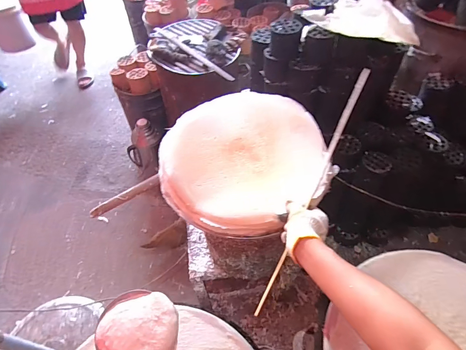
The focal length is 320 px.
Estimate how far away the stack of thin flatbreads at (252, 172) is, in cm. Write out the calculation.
Endpoints: (158, 163), (323, 163)
Physical size ≈ 37.2 cm
Size in the image = 323 - 158 = 165 px
Distance = focal length × physical size / size in the image = 320 × 37.2 / 165 = 72.1 cm
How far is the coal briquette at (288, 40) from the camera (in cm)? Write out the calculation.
Endpoints: (287, 18), (287, 61)
Physical size ≈ 13.9 cm
Size in the image = 61 - 18 = 43 px
Distance = focal length × physical size / size in the image = 320 × 13.9 / 43 = 103.4 cm
